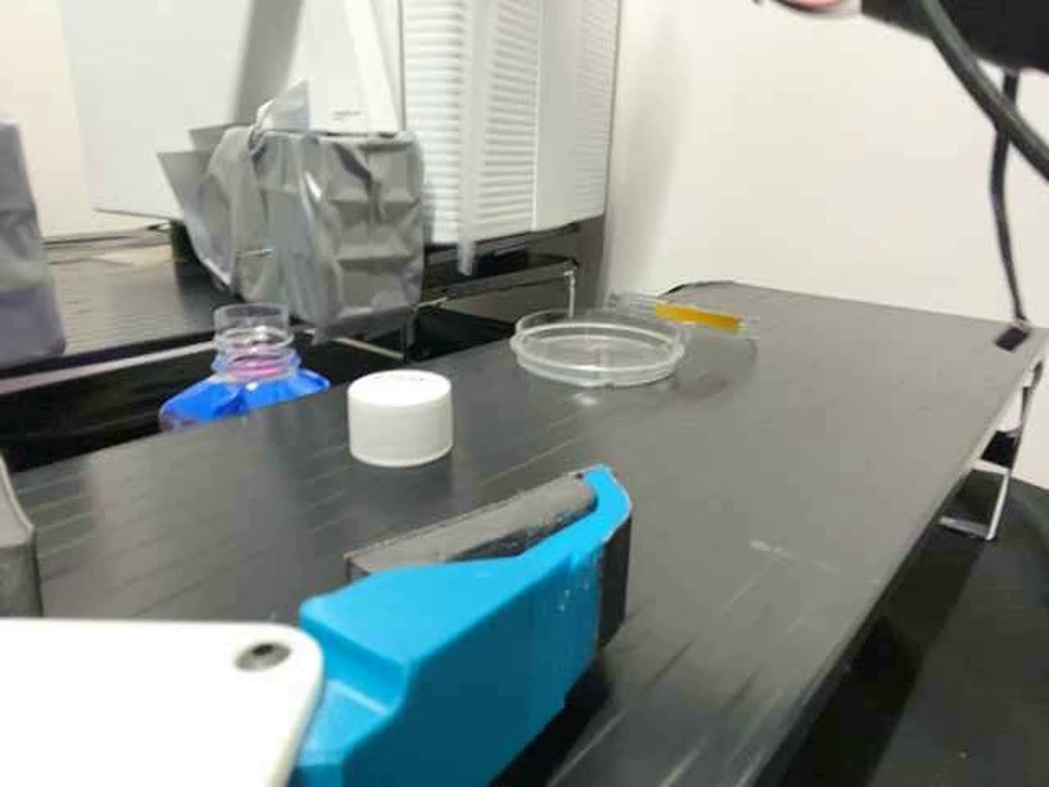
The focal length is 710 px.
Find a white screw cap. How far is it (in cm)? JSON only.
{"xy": [402, 418], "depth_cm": 26.0}
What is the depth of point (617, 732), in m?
0.145
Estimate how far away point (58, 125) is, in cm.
96.6
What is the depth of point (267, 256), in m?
0.469
